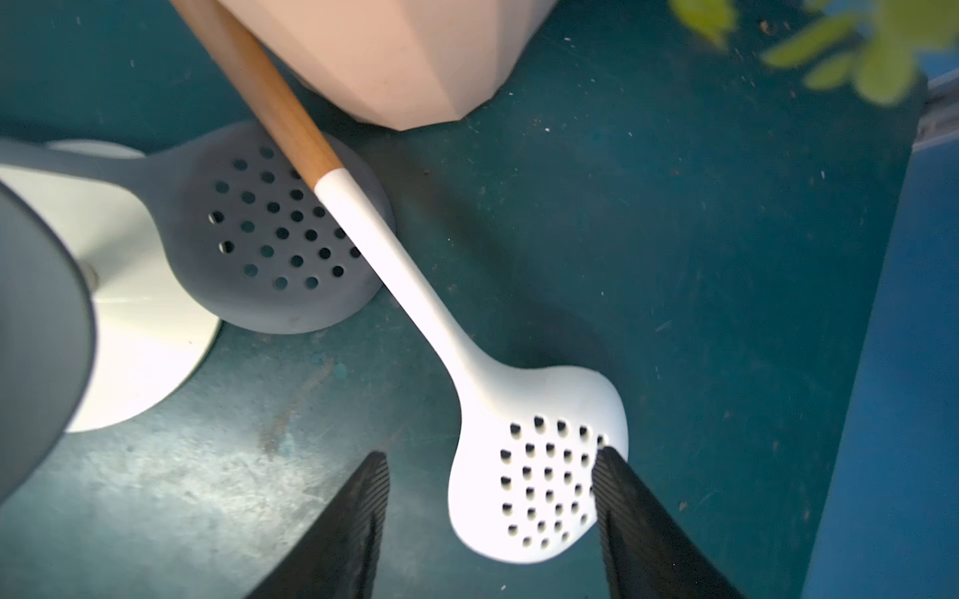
Query: What tool-frame translation puts the tip on the white skimmer seen at x=409, y=290? Round it. Don't use digits.
Result: three centimetres to the left, two centimetres up and six centimetres forward
